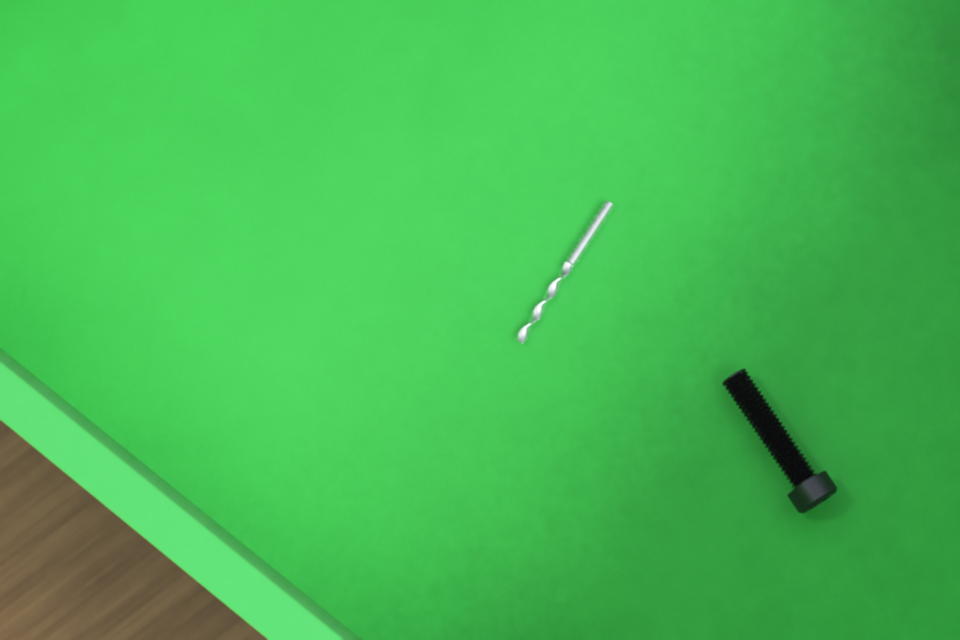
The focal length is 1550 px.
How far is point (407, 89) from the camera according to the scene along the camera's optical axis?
0.464 meters

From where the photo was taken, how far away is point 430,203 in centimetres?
45.3

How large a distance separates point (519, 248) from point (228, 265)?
85 mm

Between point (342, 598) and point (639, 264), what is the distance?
0.126 metres

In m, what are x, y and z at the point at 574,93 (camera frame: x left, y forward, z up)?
(-0.028, 0.461, 0.067)

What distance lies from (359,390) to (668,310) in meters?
0.091

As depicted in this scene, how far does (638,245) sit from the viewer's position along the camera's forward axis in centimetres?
44.6

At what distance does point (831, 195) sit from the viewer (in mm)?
448

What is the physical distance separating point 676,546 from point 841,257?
0.096 m

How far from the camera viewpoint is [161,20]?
0.475m

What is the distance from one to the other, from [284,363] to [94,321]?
57 mm

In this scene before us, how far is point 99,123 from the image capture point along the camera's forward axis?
46.6 centimetres

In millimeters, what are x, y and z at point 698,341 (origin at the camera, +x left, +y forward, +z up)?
(-62, 437, -6)

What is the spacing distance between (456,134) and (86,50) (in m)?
0.118

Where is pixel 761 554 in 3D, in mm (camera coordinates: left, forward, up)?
(-76, 419, -64)

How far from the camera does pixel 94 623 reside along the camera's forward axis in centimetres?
42.6

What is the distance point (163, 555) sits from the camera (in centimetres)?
43.0

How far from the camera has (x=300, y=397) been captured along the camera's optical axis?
0.438 meters
